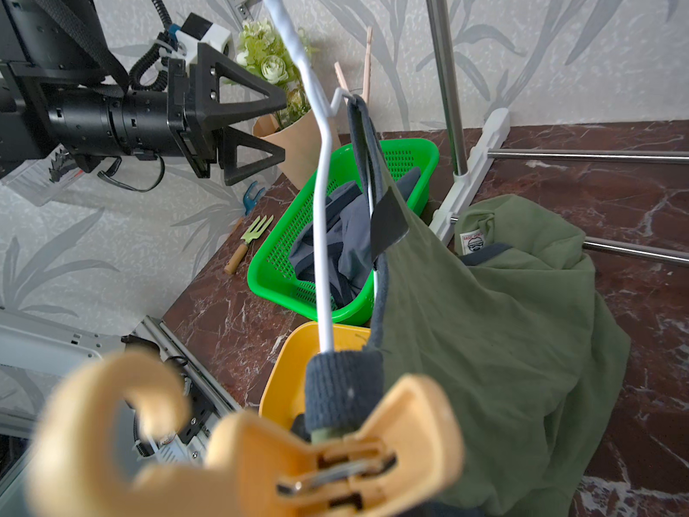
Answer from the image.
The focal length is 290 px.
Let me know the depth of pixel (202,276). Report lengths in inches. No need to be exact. 30 in
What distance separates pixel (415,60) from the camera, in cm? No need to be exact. 65 cm
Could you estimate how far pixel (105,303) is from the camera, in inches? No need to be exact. 28 in
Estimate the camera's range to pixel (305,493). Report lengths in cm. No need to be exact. 6 cm
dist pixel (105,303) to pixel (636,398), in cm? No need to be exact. 98 cm
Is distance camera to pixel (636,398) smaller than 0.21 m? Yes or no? no
